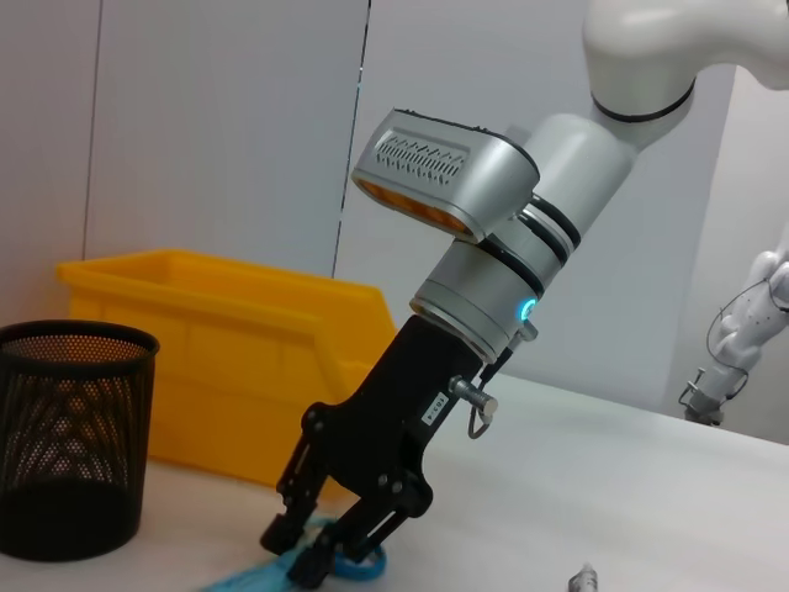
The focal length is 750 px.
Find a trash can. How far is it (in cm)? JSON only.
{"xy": [75, 376], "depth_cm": 36.0}
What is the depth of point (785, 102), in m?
2.220
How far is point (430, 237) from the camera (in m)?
0.881
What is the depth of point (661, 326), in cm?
80.6
